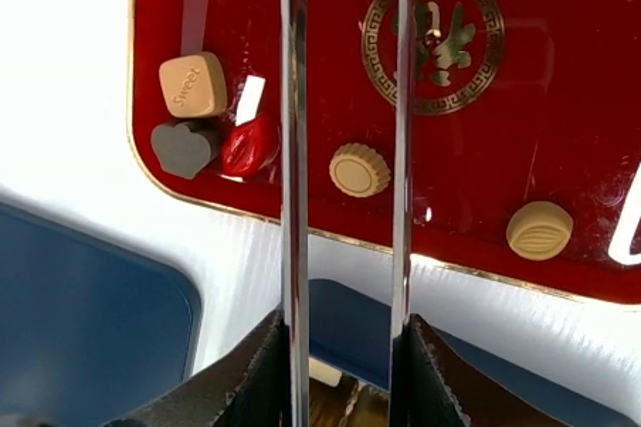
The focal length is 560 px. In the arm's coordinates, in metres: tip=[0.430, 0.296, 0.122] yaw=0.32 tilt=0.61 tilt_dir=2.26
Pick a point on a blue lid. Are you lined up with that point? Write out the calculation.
Blue lid: pixel (36, 319)
Spot straight below the gripper: (401, 235)
Offset right in the picture ≈ -0.210 m
Offset up in the picture ≈ -0.068 m
Picture right, in the arm's axes = (cos(yaw), sin(yaw)) = (cos(0.32), sin(0.32)) = (0.949, 0.315)
Picture up, in the arm's axes = (-sin(yaw), cos(yaw)) = (-0.315, 0.949)
Move = offset right × picture right + offset up × picture up = -0.210 × (0.949, 0.315) + (-0.068) × (-0.315, 0.949) = (-0.178, -0.131) m
New position = tip + move = (0.430, 0.296) + (-0.178, -0.131) = (0.252, 0.165) m
Distance to move = √((-0.178)² + (-0.131)²) = 0.221 m
Lined up (within 0.02 m)? 0.221 ≥ 0.02, so no
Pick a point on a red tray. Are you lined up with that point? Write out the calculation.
Red tray: pixel (634, 51)
Spot straight below the gripper: (401, 235)
Offset right in the picture ≈ 0.082 m
Offset up in the picture ≈ 0.073 m
Picture right, in the arm's axes = (cos(yaw), sin(yaw)) = (cos(0.32), sin(0.32)) = (0.949, 0.315)
Picture up, in the arm's axes = (-sin(yaw), cos(yaw)) = (-0.315, 0.949)
Move = offset right × picture right + offset up × picture up = 0.082 × (0.949, 0.315) + 0.073 × (-0.315, 0.949) = (0.055, 0.095) m
New position = tip + move = (0.430, 0.296) + (0.055, 0.095) = (0.485, 0.391) m
Distance to move = √(0.055² + 0.095²) = 0.110 m
Lined up (within 0.02 m)? 0.110 ≥ 0.02, so no
